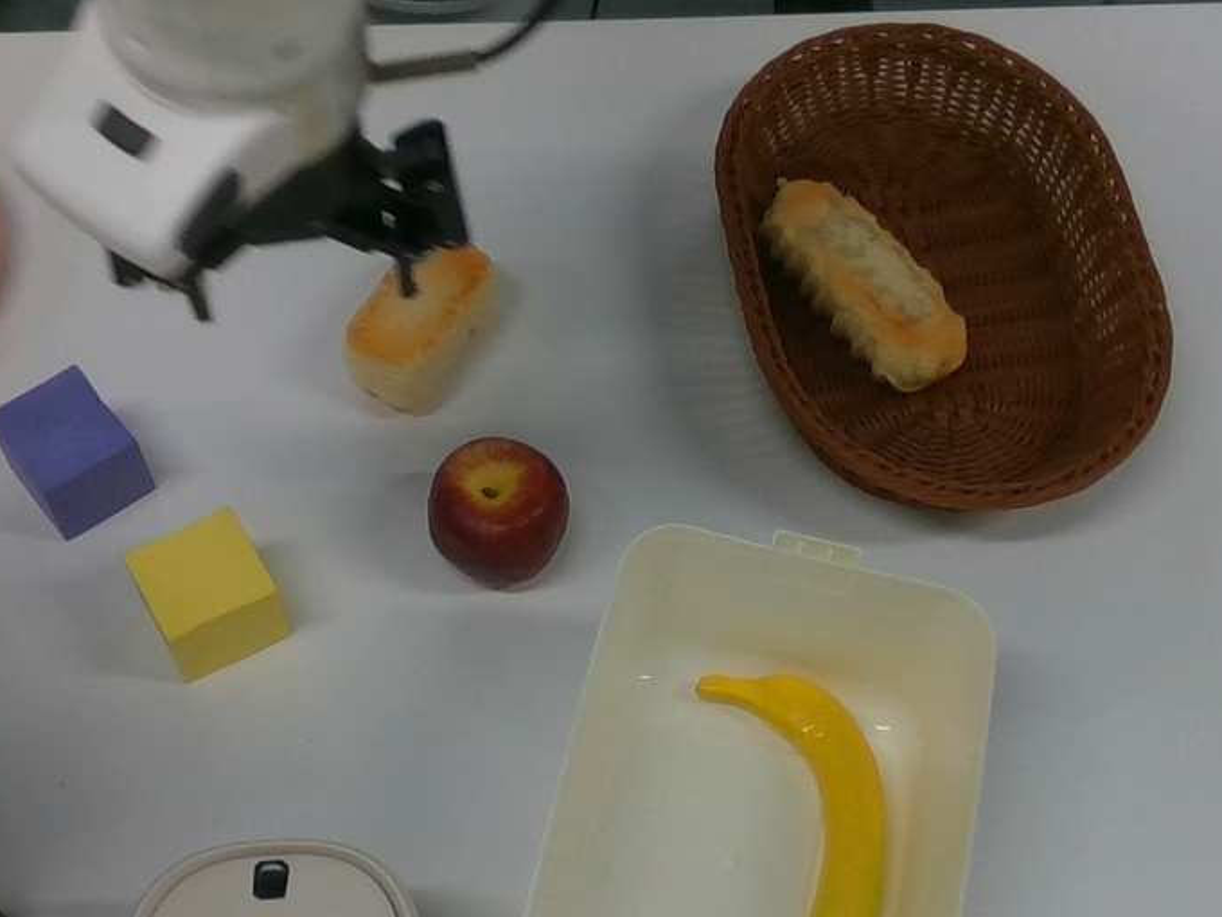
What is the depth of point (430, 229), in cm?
68.4
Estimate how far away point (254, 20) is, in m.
0.49
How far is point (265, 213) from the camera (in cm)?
59.7
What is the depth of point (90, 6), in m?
0.53
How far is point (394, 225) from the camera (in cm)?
69.3
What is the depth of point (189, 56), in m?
0.50
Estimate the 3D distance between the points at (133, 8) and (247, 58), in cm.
3.6
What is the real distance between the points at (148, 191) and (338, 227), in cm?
13.5
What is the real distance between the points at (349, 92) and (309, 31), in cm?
4.7
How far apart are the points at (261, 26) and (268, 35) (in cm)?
0.5
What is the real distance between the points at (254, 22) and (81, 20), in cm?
7.7
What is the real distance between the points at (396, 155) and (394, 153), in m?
0.001
